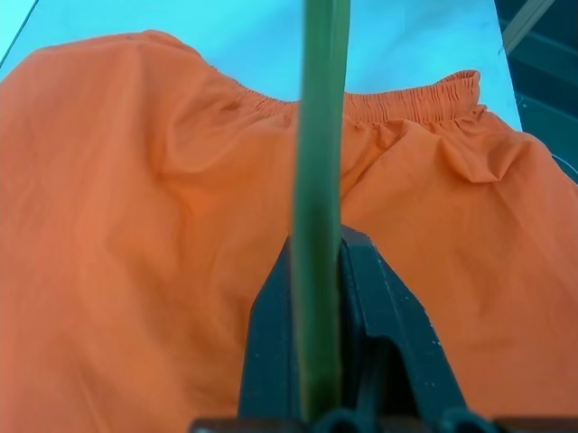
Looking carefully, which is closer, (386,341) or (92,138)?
(386,341)

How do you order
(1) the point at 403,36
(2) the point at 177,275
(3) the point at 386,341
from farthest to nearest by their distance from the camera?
(1) the point at 403,36
(2) the point at 177,275
(3) the point at 386,341

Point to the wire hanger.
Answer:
[320, 207]

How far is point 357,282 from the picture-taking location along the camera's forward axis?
0.222 feet

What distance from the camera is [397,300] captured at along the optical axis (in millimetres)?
66

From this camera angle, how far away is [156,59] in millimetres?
198

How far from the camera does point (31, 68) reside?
0.640 ft

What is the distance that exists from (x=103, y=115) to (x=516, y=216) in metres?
0.235

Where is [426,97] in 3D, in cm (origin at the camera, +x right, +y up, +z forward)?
(9.1, 7.8, 23.1)

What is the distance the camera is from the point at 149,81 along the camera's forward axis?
0.194 meters

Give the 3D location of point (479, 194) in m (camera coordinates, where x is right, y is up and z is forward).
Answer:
(0.113, 0.013, 0.208)

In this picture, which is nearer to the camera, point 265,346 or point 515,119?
point 265,346

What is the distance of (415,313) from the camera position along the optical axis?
2.56 inches

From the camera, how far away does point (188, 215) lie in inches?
7.29

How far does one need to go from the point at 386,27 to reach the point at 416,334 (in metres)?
0.303

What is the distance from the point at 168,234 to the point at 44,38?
0.704 ft

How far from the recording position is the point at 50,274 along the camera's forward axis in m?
0.172

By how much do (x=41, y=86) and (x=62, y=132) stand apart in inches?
1.20
